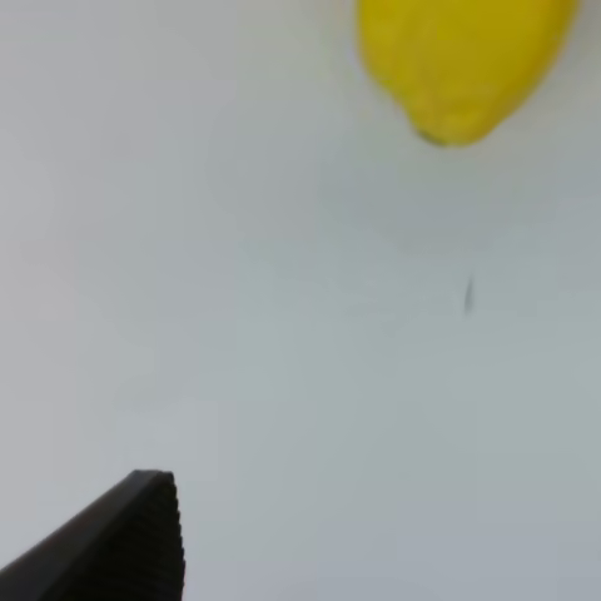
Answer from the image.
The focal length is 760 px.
The distance separating the lemon from the fingertips is 12.1cm.
